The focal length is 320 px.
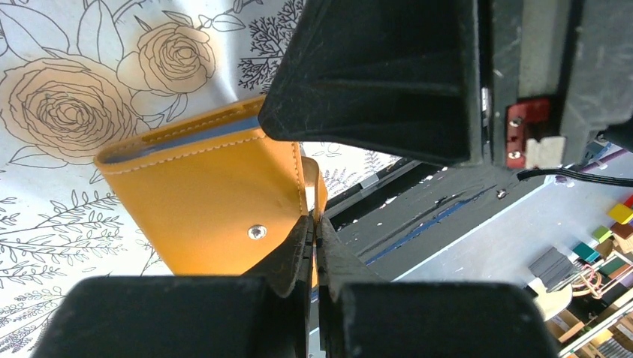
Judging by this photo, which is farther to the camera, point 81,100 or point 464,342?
point 81,100

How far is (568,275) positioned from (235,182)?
24.34 inches

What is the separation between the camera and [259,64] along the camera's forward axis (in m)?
0.134

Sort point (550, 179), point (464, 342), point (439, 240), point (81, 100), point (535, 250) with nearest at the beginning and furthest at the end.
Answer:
point (464, 342) → point (81, 100) → point (439, 240) → point (550, 179) → point (535, 250)

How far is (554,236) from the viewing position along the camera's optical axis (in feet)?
1.639

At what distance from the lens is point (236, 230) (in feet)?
0.488

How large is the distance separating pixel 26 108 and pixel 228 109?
0.067 m

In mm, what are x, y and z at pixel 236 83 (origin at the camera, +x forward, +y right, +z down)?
(135, -33, -40)

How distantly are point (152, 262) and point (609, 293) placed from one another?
14.651 feet

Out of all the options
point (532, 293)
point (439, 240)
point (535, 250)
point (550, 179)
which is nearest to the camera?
point (439, 240)

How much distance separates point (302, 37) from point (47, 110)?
0.093 meters

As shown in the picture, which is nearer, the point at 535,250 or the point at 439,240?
the point at 439,240

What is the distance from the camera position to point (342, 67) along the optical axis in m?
0.093

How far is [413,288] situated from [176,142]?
4.64 inches

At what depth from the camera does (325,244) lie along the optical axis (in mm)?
106

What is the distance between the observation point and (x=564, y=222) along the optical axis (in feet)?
1.567

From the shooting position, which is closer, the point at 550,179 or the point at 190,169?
the point at 190,169

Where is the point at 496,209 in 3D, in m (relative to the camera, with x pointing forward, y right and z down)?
(0.326, 0.184, 0.031)

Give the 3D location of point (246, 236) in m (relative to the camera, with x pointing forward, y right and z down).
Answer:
(0.153, -0.033, 0.027)

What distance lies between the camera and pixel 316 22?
86mm

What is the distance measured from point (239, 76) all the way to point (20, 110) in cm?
7.4

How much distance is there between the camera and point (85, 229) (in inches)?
5.67

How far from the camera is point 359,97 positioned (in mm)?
98
